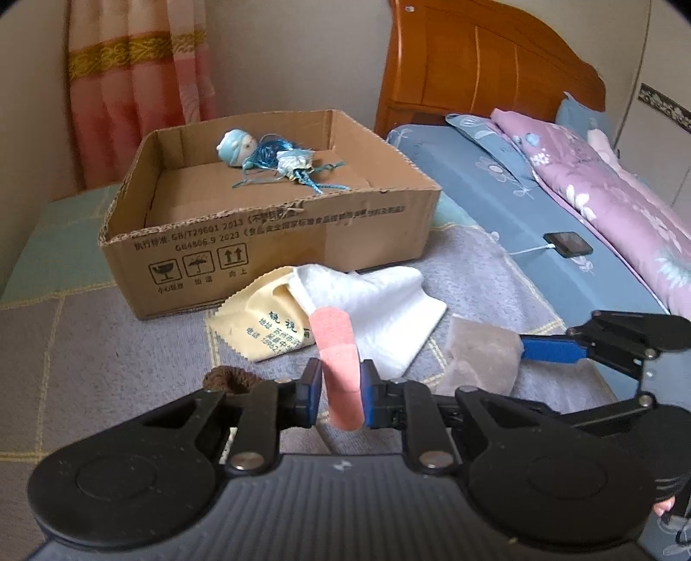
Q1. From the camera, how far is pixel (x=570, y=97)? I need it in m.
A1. 1.036 metres

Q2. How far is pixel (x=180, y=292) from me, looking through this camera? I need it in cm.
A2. 20.6 centimetres

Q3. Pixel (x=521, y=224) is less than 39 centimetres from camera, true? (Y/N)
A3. N

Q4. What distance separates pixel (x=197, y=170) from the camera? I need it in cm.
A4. 35.4 centimetres

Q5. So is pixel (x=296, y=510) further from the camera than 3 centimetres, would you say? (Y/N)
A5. Y

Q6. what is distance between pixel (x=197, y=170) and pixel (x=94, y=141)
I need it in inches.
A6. 14.5 inches

